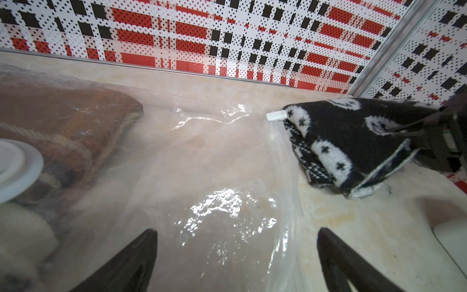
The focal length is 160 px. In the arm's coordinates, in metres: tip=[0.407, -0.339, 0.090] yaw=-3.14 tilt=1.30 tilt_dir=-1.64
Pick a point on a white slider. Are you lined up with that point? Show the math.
White slider: at (276, 116)
Where the gripper would land if it went straight down: (213, 270)
Gap right in the picture ≈ 0.091 m
Gap up in the picture ≈ 0.222 m
Picture right, in the arm's axes = (cos(yaw), sin(yaw)) = (cos(-3.14), sin(-3.14)) = (-1.000, -0.002)
Picture up, in the arm's axes = (-sin(yaw), cos(yaw)) = (0.002, -1.000)
Move = gap right × picture right + gap up × picture up = 0.091 × (-1.000, -0.002) + 0.222 × (0.002, -1.000) = (-0.091, -0.222) m
Target = tip + move = (0.407, -0.339) + (-0.091, -0.222) = (0.316, -0.561) m
Distance to move = √((-0.091)² + (-0.222)²) = 0.240 m
Lined up (within 0.02 m)? 0.240 ≥ 0.02, so no
